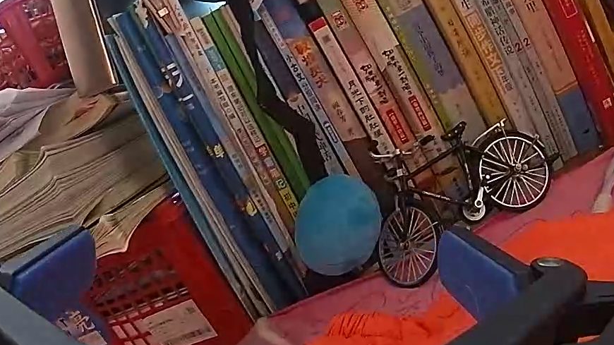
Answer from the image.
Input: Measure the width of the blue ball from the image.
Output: The width across the blue ball works out to 6.6 centimetres.
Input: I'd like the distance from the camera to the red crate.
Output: Measured from the camera, the red crate is 43.0 centimetres away.
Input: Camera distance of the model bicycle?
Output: The z-distance from the camera to the model bicycle is 40.9 centimetres.
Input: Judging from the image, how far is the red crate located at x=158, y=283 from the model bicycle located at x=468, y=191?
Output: The distance from the red crate to the model bicycle is 27.4 centimetres.
